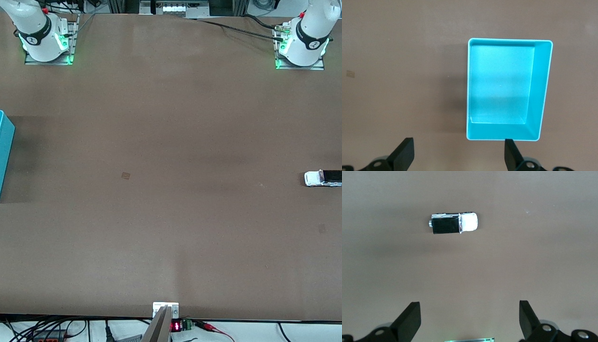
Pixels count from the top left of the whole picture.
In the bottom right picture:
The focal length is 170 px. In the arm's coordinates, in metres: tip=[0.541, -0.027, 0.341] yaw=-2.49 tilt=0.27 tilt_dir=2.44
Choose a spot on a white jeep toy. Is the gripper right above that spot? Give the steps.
White jeep toy: pixel (454, 223)
Spot straight below the gripper: (470, 223)
Error right in the image: about -0.040 m
Error up in the image: about 0.005 m
Image right, in the arm's axes = (cos(yaw), sin(yaw)) = (cos(-2.49), sin(-2.49)) = (-0.795, -0.606)
Image up, in the arm's axes = (-sin(yaw), cos(yaw)) = (0.606, -0.795)
Move = error right * image right + error up * image up = -0.040 * (-0.795, -0.606) + 0.005 * (0.606, -0.795) = (0.035, 0.020) m
New position = tip + move = (0.541, -0.027) + (0.035, 0.020) = (0.576, -0.007) m
Length of the move = sqrt(0.035^2 + 0.020^2) = 0.040 m
Lined up (within 0.02 m)? 0.040 >= 0.02, so no
